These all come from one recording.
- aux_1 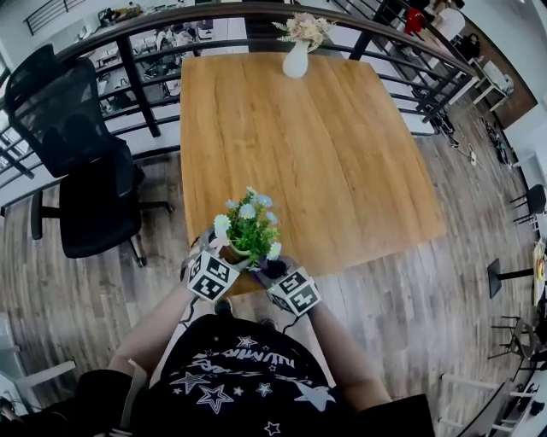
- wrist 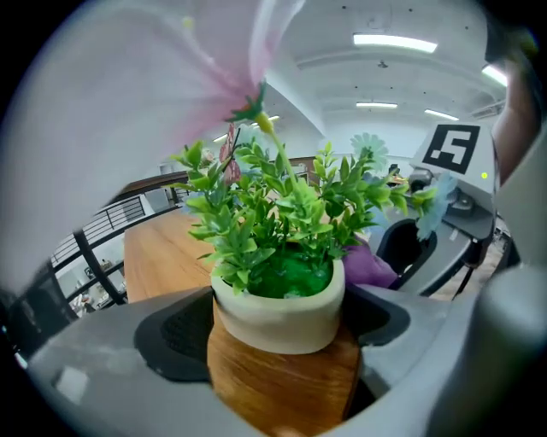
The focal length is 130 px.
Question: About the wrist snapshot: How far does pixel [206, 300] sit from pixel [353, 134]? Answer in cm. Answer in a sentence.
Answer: The distance is about 535.8 cm.

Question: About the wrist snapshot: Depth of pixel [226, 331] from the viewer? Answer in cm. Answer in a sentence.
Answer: The depth is 10.5 cm.

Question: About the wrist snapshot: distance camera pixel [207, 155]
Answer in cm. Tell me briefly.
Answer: Somewhere near 58.5 cm.

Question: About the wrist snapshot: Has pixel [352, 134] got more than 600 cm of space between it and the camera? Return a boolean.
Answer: false

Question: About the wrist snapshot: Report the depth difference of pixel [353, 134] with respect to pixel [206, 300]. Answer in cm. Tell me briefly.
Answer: Just about 349.1 cm.

